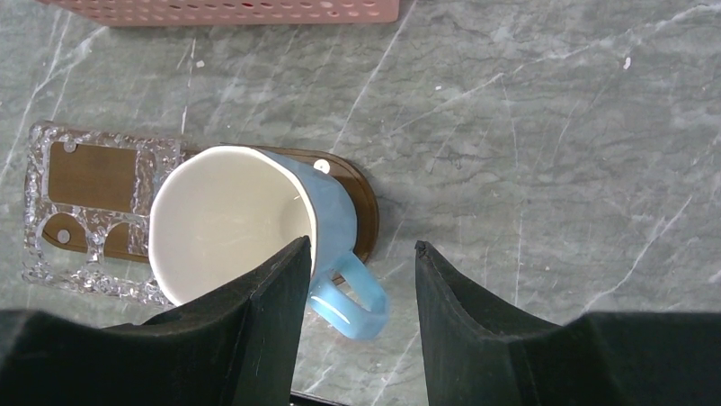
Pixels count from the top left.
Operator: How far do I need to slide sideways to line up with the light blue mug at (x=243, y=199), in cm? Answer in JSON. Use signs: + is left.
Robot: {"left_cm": 7.0}
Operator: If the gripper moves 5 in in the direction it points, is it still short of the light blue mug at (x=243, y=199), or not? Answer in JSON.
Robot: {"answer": false}
